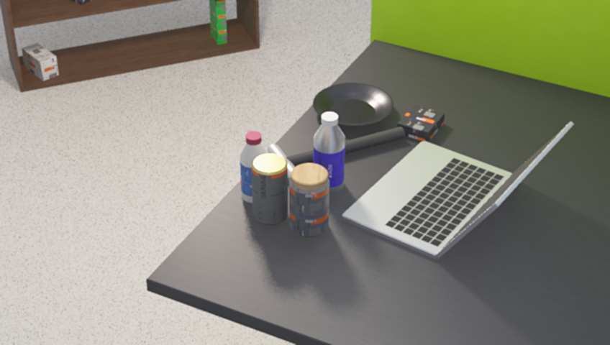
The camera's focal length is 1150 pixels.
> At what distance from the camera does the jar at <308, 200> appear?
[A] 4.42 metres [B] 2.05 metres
B
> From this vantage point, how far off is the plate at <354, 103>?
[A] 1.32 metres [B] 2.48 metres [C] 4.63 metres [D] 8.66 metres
B
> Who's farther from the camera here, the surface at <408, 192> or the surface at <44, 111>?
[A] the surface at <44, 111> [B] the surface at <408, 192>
A
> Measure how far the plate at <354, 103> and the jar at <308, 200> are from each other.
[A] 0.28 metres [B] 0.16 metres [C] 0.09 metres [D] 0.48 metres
D
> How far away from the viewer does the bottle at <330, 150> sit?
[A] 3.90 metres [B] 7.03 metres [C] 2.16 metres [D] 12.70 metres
C
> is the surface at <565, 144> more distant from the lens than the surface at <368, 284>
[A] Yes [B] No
A
